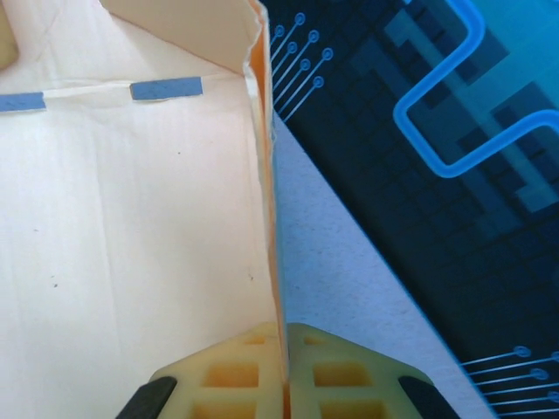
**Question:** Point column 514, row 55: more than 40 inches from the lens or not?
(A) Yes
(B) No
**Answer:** (B) No

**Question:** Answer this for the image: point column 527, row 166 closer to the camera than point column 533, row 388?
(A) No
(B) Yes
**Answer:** (B) Yes

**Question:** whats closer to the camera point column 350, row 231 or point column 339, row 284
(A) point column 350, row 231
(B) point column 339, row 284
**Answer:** (B) point column 339, row 284

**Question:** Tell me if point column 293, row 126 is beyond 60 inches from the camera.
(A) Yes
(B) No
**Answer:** (B) No

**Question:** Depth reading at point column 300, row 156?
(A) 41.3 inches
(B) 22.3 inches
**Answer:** (B) 22.3 inches

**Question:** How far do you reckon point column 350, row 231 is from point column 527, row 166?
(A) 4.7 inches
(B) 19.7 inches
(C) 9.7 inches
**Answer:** (C) 9.7 inches

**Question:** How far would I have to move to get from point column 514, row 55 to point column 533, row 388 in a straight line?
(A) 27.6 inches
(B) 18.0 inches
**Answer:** (B) 18.0 inches

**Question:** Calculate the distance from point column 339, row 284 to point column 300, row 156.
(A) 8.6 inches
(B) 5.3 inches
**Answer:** (A) 8.6 inches

